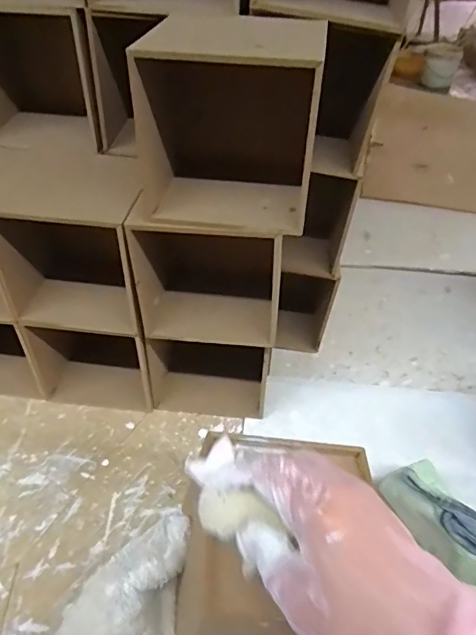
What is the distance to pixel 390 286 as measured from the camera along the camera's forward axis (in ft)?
2.210

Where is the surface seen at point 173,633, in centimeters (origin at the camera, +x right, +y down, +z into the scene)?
(-4.3, 20.9, 32.2)

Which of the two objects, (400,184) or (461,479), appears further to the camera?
(400,184)

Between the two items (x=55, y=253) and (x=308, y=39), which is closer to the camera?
(x=308, y=39)

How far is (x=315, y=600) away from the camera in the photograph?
0.693ft

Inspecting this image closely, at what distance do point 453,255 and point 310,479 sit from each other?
0.575 metres

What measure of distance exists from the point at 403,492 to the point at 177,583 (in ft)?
0.619

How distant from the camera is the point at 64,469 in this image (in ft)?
1.461

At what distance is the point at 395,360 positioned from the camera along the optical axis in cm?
56.7

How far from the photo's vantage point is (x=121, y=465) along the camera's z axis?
1.486 ft

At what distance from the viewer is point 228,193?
37.5 cm

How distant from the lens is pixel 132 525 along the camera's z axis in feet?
1.341

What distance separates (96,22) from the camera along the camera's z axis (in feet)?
1.226

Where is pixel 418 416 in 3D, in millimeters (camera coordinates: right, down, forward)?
(184, 101, 497)

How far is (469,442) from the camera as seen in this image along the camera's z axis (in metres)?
0.470

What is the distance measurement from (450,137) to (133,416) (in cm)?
95.6

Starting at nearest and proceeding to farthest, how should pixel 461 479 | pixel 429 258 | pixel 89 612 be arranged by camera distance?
pixel 89 612, pixel 461 479, pixel 429 258

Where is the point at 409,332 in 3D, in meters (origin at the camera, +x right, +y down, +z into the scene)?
(0.215, 0.018, 0.611)

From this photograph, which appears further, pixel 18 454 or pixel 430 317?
pixel 430 317

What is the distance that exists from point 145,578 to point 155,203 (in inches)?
9.96

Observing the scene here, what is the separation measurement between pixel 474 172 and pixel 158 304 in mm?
796

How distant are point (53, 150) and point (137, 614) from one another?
1.237 feet

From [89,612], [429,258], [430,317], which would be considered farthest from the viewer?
[429,258]
